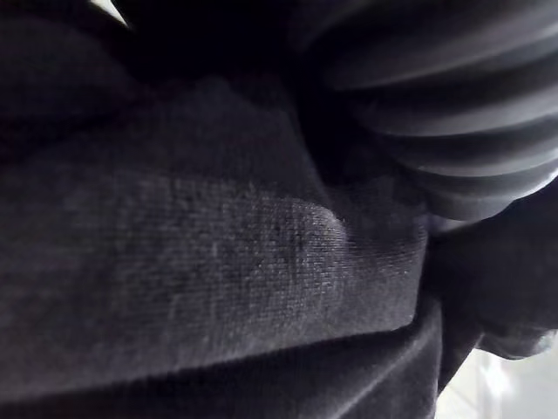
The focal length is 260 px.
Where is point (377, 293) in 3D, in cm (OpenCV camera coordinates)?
(2.3, 1.9, 6.7)

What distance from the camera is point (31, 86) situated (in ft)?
0.109

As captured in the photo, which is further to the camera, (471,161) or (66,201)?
(471,161)

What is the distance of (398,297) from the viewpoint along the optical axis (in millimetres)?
72

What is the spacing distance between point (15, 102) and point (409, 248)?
3.13 inches

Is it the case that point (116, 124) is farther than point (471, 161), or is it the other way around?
point (471, 161)

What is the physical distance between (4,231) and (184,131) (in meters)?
0.026

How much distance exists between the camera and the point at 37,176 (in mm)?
34

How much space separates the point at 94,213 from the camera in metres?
0.039

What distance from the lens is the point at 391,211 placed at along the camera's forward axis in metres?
0.073

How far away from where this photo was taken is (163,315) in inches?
1.57

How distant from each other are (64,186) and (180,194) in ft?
0.049

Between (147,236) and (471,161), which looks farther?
(471,161)

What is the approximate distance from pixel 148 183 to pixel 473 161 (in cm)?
7.0

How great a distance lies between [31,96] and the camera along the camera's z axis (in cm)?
3.4

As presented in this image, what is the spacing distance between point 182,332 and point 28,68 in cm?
4.0

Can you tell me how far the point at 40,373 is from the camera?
0.039m

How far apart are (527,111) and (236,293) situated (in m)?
0.062

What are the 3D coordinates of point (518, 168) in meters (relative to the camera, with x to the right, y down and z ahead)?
(0.053, -0.011, 0.060)

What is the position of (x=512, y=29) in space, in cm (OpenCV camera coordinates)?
(3.2, -2.7, 3.7)

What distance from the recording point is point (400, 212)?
0.073 meters
